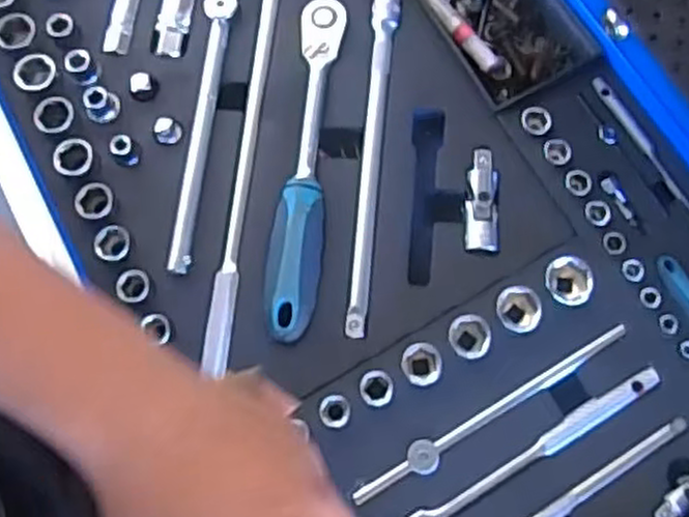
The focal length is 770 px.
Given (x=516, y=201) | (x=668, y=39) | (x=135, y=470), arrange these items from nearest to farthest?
(x=135, y=470)
(x=668, y=39)
(x=516, y=201)

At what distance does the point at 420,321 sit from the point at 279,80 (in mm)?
195

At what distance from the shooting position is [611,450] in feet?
1.535

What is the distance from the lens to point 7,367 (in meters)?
0.305

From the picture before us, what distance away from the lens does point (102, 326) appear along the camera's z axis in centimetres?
31.6

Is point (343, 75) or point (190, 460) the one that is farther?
point (343, 75)

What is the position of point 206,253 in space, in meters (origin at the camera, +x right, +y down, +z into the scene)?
(-0.089, -0.004, 0.504)

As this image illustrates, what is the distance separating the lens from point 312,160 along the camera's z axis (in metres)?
0.520

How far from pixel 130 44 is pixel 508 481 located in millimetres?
388

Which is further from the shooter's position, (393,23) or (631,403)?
(393,23)

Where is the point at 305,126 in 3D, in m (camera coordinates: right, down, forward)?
(-0.027, -0.092, 0.528)

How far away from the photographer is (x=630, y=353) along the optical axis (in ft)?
1.570

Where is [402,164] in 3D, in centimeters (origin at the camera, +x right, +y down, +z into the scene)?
(4.0, -6.5, 51.8)

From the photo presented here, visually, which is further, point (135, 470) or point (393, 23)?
point (393, 23)

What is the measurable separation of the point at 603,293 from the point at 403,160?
0.516ft

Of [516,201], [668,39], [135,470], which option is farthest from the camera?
[516,201]

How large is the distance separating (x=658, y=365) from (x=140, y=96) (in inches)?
15.31

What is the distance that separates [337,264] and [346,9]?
0.621 feet

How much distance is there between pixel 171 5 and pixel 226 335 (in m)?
0.244

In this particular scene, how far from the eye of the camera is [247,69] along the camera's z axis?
53.8 centimetres

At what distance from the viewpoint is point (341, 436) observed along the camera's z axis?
47.0 cm

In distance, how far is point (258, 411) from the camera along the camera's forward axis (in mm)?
354

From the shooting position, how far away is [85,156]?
1.706ft
